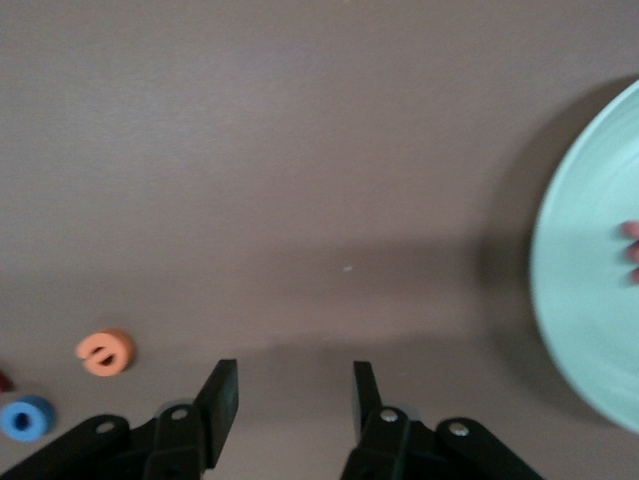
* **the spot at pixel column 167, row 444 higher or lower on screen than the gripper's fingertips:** lower
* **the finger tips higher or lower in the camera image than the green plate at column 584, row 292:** lower
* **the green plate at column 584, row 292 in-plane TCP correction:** 0.152 m right, 0.027 m up
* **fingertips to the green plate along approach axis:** 0.044 m
